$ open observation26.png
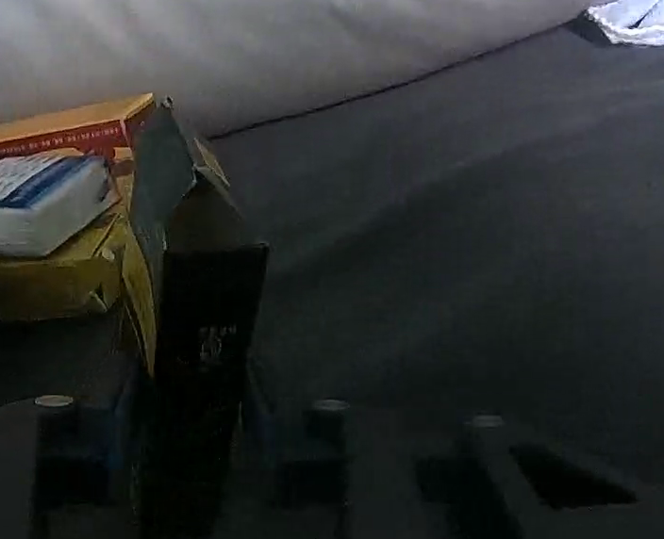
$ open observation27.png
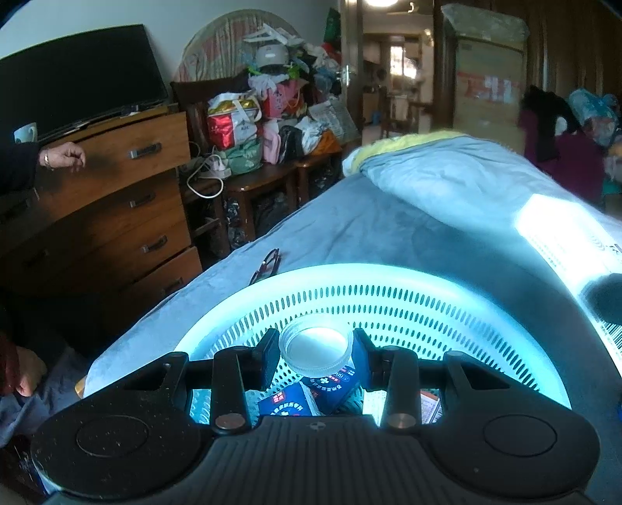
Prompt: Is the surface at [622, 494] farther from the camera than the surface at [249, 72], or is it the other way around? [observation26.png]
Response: Seen from the camera, of the surface at [622, 494] and the surface at [249, 72] the further one is the surface at [249, 72].

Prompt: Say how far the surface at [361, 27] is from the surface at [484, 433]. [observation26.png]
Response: A string stretched from the surface at [361, 27] to the surface at [484, 433] would measure 9 in.

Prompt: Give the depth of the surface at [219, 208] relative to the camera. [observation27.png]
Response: Judging by eye, the surface at [219, 208] is 53 in from the camera.

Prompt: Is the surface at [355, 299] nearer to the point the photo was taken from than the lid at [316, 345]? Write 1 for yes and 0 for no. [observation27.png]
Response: 0

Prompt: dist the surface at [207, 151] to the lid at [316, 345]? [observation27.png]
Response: The lid at [316, 345] lies at a distance from the surface at [207, 151] of about 60 in.

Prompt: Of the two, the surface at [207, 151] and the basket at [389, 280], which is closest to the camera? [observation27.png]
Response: Between the surface at [207, 151] and the basket at [389, 280], the one more in the foreground is the basket at [389, 280].

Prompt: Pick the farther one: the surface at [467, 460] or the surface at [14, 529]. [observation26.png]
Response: As for the surface at [467, 460] and the surface at [14, 529], the farther away is the surface at [467, 460].

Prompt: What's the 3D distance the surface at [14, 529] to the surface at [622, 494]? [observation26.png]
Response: Measured point to point, the surface at [14, 529] and the surface at [622, 494] are 3 in apart.

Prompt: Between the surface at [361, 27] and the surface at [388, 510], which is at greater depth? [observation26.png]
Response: From the camera's viewpoint, the farther of the surface at [361, 27] and the surface at [388, 510] is the surface at [361, 27].

